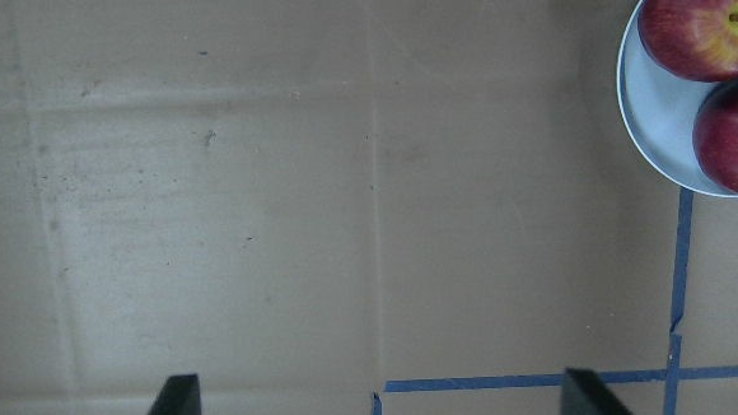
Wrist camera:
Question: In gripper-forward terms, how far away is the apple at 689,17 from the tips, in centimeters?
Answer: 19.7 centimeters from the fingertips.

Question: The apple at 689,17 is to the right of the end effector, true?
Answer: yes

